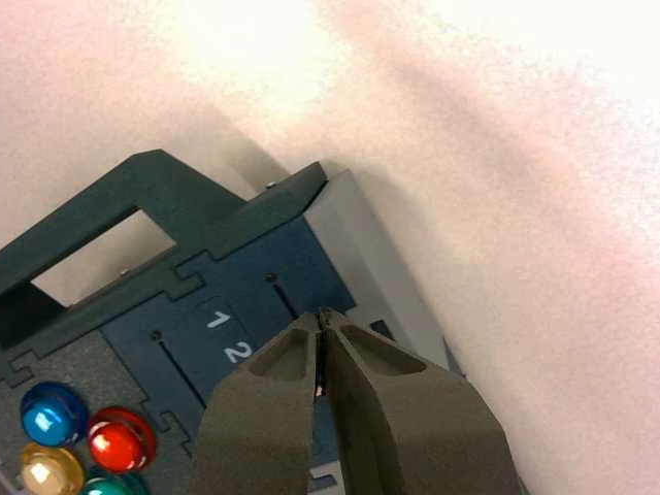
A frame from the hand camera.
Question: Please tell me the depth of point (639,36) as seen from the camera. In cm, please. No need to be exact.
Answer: 20 cm from the camera.

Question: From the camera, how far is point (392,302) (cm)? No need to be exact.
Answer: About 16 cm from the camera.

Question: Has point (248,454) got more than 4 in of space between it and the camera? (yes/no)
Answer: No.

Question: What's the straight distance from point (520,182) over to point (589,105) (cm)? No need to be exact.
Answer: About 4 cm apart.

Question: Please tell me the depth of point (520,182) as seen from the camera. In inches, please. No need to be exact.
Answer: Depth: 9 in.

